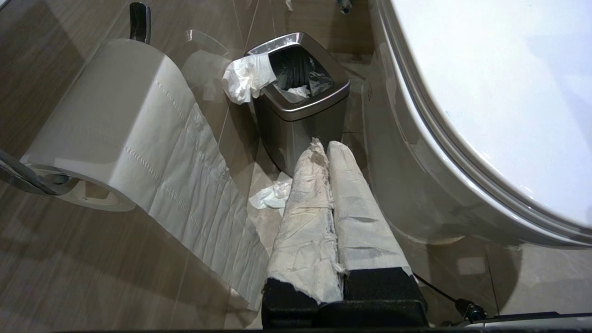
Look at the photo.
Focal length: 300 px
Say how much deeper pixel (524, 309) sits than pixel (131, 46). 437 mm.
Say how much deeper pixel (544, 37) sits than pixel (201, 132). 161 mm.
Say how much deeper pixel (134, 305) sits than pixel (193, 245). 82 mm.
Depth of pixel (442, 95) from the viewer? 386 mm.
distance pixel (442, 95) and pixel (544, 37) 196 mm.
